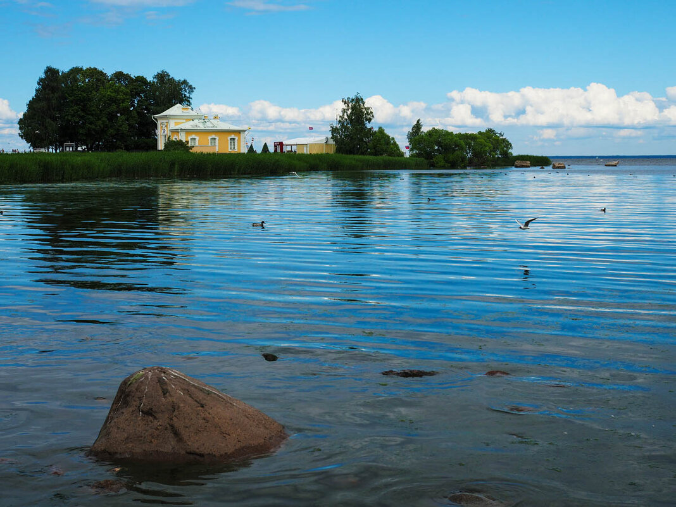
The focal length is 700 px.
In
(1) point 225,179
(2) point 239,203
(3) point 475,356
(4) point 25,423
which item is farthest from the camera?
(1) point 225,179

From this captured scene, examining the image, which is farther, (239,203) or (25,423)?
(239,203)

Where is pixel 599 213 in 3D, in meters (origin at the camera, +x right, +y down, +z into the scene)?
(10.15, -1.55, 26.95)

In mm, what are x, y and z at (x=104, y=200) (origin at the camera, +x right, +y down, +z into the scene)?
(-11059, -2514, 32875)

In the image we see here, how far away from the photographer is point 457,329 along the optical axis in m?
8.35

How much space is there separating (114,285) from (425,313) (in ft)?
17.3

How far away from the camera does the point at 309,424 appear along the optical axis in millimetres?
5484

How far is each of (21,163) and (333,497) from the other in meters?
51.1

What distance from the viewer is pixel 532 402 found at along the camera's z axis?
19.4ft

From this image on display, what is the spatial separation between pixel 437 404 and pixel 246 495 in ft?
6.93

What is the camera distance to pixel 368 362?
704 cm

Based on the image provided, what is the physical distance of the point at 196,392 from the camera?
4.93m

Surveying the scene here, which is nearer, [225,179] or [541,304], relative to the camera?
[541,304]

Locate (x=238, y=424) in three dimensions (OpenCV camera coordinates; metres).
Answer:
(-0.72, 1.23, 4.99)

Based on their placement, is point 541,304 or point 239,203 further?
point 239,203

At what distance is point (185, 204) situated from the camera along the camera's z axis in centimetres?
3127

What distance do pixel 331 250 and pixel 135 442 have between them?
11.2 metres

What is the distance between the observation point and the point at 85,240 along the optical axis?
1791cm

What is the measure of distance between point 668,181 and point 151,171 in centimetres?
4501

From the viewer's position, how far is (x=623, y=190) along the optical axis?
4659 cm

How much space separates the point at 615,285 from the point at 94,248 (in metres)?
11.4

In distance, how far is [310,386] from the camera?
6340 millimetres

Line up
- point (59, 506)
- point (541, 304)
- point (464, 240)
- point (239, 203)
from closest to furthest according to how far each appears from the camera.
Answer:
point (59, 506) → point (541, 304) → point (464, 240) → point (239, 203)
